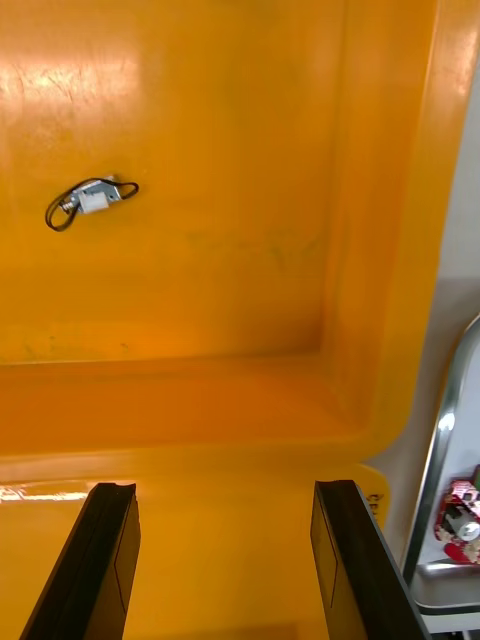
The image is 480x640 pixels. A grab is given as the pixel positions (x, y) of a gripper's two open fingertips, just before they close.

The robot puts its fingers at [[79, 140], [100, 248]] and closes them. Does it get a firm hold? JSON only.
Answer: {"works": true}

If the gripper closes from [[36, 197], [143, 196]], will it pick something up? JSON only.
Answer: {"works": false, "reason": "slips"}

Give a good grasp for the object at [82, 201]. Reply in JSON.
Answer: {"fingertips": [[74, 158], [105, 232]]}

